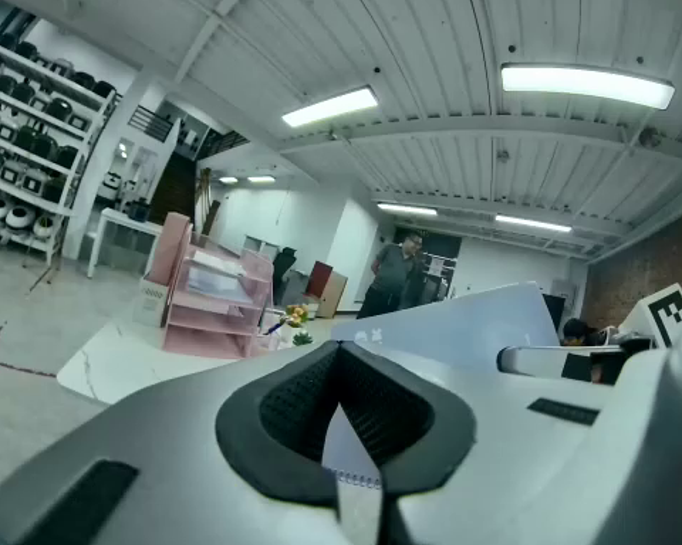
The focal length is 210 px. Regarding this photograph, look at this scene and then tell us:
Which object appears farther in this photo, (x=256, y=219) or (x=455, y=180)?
(x=256, y=219)

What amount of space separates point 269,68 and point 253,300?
8.484 ft

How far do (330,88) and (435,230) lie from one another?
384.6 cm

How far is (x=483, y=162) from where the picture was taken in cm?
225.8

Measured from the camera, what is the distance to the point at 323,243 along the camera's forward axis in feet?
13.326

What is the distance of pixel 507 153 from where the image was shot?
190.2 centimetres

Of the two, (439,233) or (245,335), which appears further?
(439,233)

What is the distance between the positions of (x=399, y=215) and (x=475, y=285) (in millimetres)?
2317

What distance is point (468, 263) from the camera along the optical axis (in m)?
4.439

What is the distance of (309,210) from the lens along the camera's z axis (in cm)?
434.4

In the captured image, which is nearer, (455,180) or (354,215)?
(455,180)

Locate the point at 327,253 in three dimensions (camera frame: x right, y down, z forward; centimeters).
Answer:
(-25.2, -35.4, 397.9)

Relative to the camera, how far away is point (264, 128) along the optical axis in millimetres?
3020

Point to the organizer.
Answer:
(210, 300)

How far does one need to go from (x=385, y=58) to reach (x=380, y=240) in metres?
3.920

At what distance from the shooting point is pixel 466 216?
3983 mm

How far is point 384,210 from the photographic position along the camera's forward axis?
190.00 inches

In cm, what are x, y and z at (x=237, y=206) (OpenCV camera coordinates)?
(-304.0, -187.7, 570.6)
